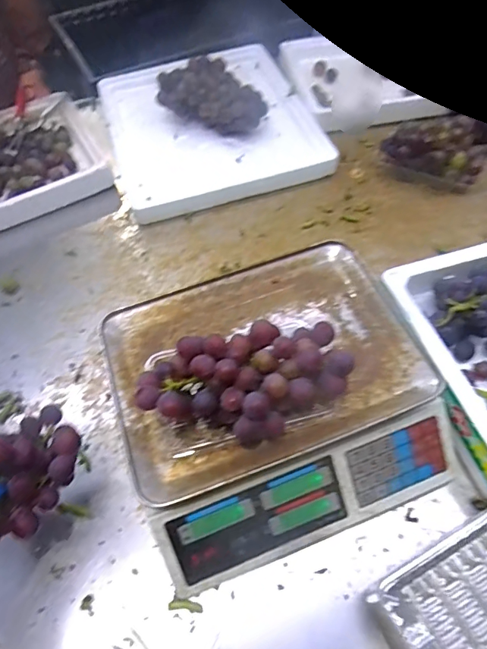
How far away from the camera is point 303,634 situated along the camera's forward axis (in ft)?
1.459

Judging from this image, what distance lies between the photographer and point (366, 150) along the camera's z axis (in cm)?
88.4

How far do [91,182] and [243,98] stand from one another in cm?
33.2

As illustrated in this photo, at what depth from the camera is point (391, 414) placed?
1.469 ft

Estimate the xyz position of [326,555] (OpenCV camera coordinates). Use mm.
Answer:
(90, 251, 483)

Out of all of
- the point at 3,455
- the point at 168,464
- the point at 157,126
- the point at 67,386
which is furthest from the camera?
the point at 157,126

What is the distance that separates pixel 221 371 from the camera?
400mm

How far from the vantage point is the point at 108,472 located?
21.72 inches

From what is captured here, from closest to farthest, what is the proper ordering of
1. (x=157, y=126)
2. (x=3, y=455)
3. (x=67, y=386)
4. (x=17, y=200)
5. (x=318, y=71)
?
(x=3, y=455) → (x=67, y=386) → (x=17, y=200) → (x=157, y=126) → (x=318, y=71)

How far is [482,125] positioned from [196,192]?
0.559 meters

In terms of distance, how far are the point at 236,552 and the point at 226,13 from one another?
169.2 centimetres

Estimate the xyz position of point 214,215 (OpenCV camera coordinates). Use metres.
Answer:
(-0.053, -0.196, 0.801)

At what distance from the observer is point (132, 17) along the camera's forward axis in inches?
55.58

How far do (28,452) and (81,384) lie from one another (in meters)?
0.213

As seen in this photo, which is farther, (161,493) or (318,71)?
(318,71)

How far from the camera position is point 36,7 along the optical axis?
1.215m

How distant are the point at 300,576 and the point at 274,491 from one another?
10.3 centimetres

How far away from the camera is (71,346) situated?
65.6 centimetres

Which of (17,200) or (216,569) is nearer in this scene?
(216,569)

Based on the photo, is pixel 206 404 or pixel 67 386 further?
pixel 67 386

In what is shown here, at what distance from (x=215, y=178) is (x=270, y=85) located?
0.306 meters

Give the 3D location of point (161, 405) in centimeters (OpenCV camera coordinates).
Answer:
(-7.3, 7.2, 39.4)

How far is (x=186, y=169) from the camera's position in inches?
33.75
